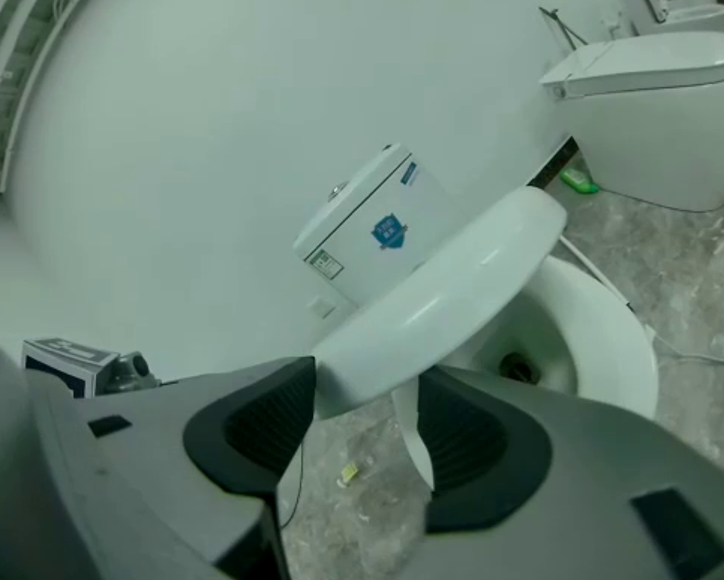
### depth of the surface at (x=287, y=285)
About 94.4 centimetres

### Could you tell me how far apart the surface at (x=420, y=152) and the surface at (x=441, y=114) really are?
About 17.5 centimetres

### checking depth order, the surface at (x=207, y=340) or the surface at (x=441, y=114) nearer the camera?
The surface at (x=441, y=114)

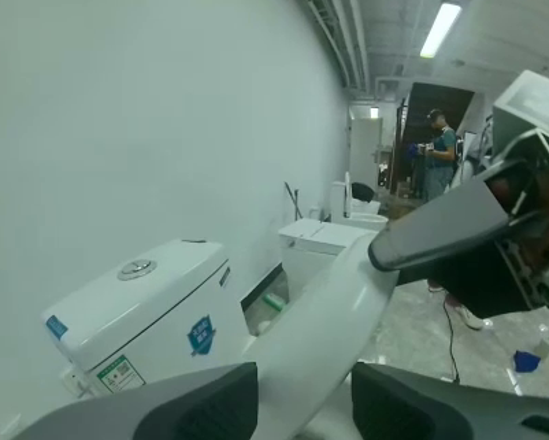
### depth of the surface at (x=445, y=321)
About 90.4 centimetres

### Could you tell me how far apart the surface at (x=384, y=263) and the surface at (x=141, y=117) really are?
About 78.7 centimetres

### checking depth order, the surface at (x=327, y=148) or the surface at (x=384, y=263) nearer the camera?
The surface at (x=384, y=263)

